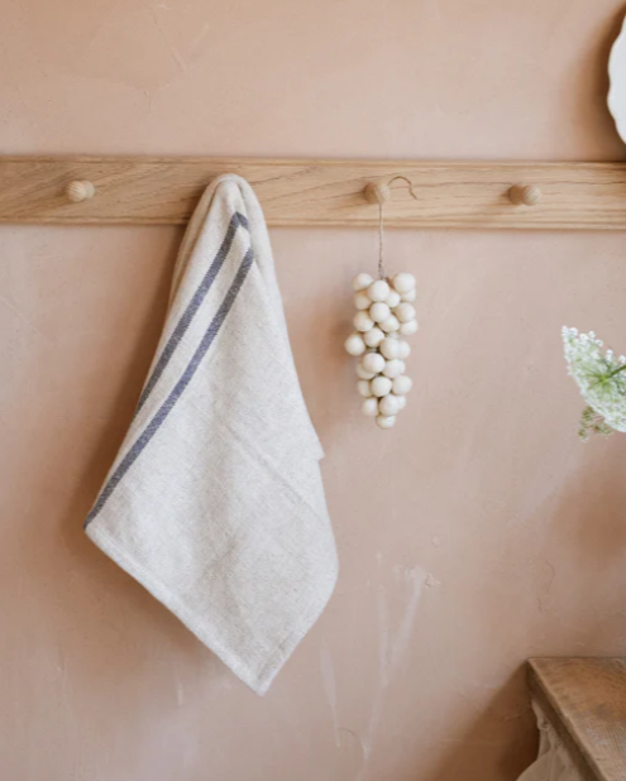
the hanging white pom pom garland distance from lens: 3.9 ft
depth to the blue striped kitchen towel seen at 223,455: 3.9 ft
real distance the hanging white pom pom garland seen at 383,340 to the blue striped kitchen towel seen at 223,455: 0.7 ft
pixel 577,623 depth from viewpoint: 4.4 ft
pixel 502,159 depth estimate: 4.1 ft
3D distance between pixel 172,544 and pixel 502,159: 1.9 ft
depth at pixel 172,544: 4.0 ft
